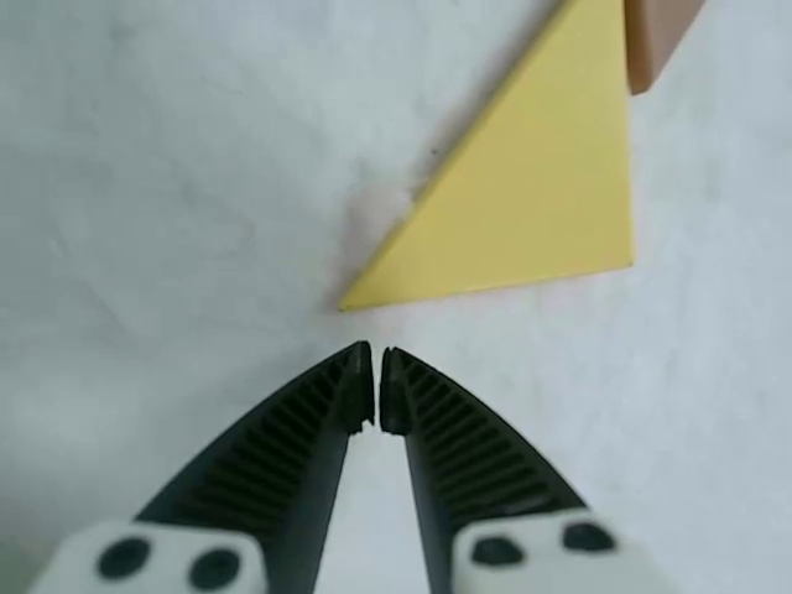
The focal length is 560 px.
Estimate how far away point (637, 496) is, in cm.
15.8
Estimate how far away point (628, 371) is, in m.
0.15
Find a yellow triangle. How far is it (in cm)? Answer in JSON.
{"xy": [545, 186], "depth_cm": 13.6}
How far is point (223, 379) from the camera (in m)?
0.14
